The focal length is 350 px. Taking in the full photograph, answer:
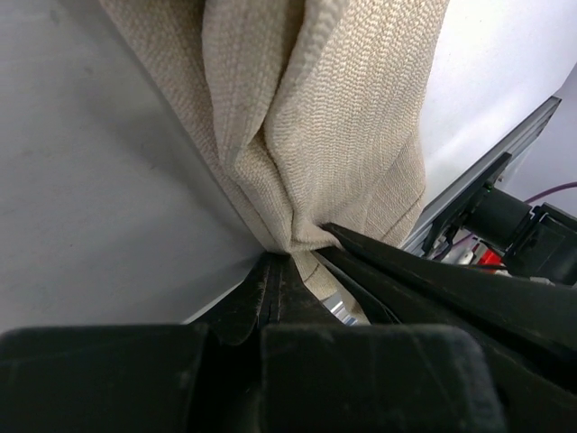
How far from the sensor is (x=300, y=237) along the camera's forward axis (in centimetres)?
13.2

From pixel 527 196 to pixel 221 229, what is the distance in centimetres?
74.8

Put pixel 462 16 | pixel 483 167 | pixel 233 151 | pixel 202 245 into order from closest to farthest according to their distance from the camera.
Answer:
pixel 233 151, pixel 202 245, pixel 462 16, pixel 483 167

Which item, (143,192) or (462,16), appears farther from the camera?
(462,16)

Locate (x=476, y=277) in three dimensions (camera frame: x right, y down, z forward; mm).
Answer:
(56, 17, 107)

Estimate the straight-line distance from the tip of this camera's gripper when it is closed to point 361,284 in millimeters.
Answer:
40

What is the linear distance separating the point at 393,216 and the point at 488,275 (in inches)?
3.05

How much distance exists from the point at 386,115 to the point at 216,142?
70 millimetres

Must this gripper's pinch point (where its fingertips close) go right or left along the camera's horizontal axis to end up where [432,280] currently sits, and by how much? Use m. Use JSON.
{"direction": "right", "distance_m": 0.050}

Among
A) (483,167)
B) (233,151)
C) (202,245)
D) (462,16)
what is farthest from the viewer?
(483,167)

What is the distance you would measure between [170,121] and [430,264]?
89 mm

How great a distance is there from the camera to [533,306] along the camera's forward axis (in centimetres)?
9.4

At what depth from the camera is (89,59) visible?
60 mm

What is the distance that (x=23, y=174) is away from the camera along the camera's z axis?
0.206 feet

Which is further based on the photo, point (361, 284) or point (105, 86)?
point (361, 284)

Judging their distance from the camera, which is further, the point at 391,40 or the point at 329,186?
the point at 329,186

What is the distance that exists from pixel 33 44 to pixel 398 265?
107 millimetres

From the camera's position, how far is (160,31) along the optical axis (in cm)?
6.2

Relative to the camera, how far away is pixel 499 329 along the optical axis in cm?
9.4

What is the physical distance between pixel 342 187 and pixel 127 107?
3.33 inches

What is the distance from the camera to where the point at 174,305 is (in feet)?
0.390

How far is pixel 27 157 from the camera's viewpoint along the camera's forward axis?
6.2cm

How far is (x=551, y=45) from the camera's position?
1.044 feet

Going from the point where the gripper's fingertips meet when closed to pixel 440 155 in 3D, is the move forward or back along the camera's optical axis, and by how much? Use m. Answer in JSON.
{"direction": "forward", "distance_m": 0.106}

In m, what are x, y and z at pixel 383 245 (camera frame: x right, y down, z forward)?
(0.033, 0.009, 0.126)

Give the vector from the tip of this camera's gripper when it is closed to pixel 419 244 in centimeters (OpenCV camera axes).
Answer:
(15.0, 0.9, 24.6)

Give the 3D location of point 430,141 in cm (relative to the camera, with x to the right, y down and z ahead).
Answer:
(8.8, -5.1, 22.2)
